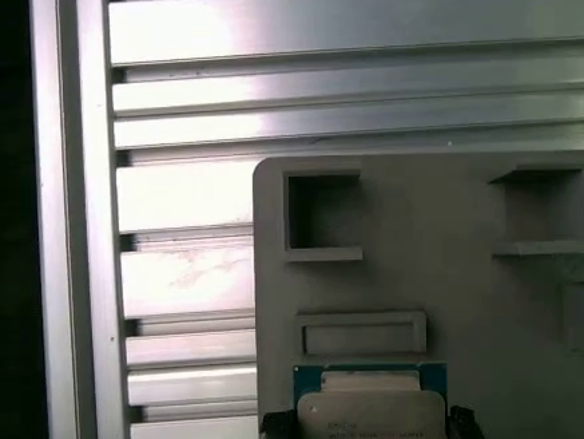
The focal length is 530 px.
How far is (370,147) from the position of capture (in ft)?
0.822

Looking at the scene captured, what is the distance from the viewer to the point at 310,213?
24.4 cm

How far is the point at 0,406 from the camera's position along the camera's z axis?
3.663 feet

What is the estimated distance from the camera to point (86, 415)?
9.96 inches

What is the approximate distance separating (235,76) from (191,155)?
4.3 centimetres

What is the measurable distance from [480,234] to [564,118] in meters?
0.071

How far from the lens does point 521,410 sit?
0.232 m

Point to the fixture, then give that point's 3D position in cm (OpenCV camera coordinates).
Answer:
(488, 287), at (9.0, 3.1, 23.5)

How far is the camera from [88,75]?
0.858ft

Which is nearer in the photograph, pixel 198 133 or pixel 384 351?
pixel 384 351

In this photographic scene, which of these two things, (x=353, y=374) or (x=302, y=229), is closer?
(x=353, y=374)

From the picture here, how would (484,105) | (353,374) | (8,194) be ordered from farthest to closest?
(8,194)
(484,105)
(353,374)

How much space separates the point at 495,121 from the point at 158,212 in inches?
6.51

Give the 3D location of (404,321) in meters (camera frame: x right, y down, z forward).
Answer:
(0.049, 0.044, 0.227)

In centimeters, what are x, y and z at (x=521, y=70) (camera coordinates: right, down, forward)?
(11.1, -7.2, 24.6)

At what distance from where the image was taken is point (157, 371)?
25.3 cm

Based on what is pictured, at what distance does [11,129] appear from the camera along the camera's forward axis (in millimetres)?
1136

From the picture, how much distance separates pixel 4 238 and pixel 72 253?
1.000m
